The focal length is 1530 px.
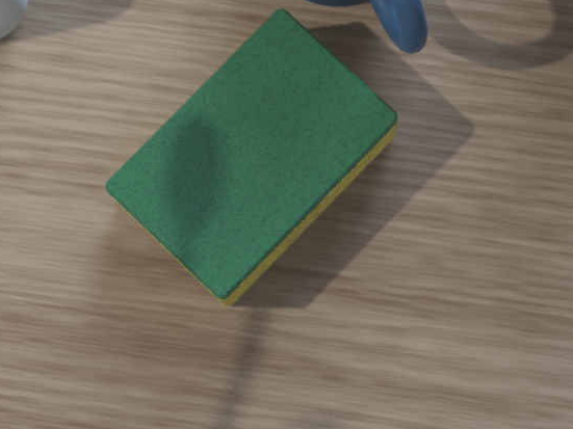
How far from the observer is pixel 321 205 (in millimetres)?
584

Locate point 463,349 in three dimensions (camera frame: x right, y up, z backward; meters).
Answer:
(0.069, -0.053, -0.594)

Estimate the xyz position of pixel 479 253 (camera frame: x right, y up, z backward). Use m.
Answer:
(0.076, -0.015, -0.599)

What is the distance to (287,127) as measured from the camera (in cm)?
57.3

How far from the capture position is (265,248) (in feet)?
1.86

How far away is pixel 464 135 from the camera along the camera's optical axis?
23.86 inches

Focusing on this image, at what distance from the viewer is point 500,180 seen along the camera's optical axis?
60.3 cm

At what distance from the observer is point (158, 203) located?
0.57 meters

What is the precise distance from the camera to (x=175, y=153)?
0.57 m

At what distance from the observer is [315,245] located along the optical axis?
1.974 feet

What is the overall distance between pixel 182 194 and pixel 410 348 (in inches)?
4.25

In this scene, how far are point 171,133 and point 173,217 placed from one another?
3.2cm

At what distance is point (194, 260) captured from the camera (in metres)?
0.57

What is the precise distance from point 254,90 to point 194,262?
68 millimetres

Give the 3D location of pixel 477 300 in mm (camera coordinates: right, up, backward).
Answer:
(75, -34, -596)
